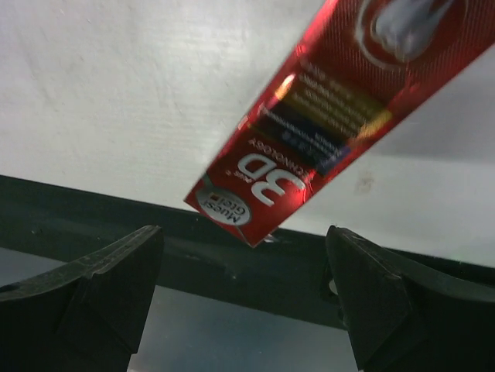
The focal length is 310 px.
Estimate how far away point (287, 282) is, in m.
0.287
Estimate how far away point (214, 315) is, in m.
0.370
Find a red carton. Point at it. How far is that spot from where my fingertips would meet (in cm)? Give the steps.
Where the fingertips would meet: at (239, 223), depth ≈ 14.9 cm
Red carton: at (370, 58), depth ≈ 11.2 cm
Forward = object depth − fingertip depth = 11.2 − 14.9 = -3.7 cm
Right of the fingertips ≈ 4.9 cm
Down from the fingertips ≈ -6.5 cm
Straight-line distance = √(forward² + right² + down²) = √((-3.7)² + 4.9² + (-6.5)²) = 8.9 cm
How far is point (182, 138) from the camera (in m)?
0.213
